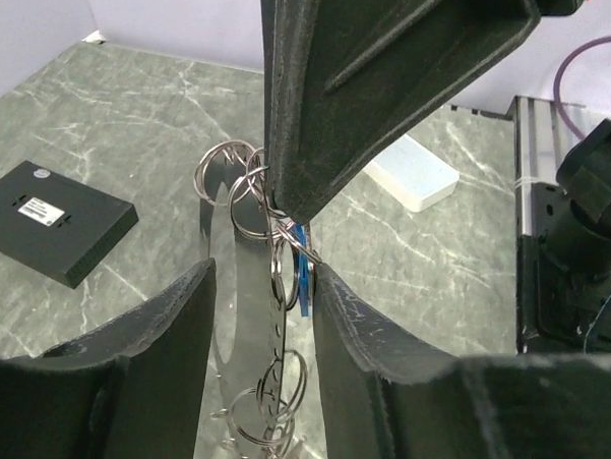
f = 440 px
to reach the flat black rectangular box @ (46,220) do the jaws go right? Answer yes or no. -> no
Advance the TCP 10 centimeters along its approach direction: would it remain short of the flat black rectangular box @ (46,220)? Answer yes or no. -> yes
